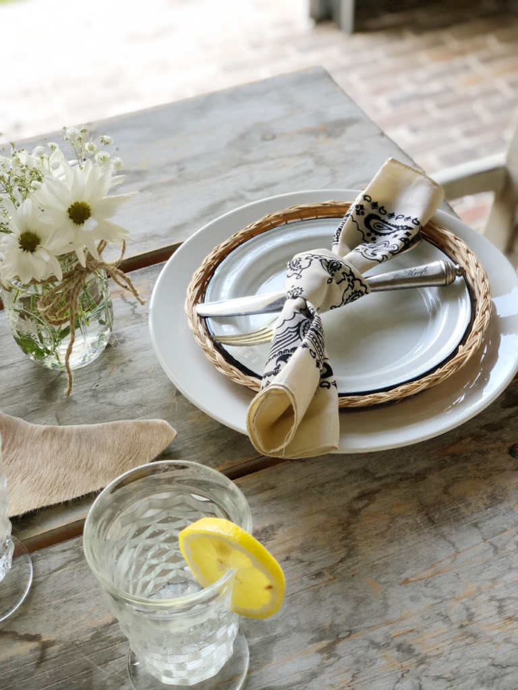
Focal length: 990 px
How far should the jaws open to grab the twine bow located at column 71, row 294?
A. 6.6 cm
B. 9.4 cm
A
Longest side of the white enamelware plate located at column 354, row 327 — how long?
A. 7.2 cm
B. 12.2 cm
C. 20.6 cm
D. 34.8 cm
C
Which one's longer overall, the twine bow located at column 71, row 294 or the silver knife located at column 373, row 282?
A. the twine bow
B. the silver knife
B
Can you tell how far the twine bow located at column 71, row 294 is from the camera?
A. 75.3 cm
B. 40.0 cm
A
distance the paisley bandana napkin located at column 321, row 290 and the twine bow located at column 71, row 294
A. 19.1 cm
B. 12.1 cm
A
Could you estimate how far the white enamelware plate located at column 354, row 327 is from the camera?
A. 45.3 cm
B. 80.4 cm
B
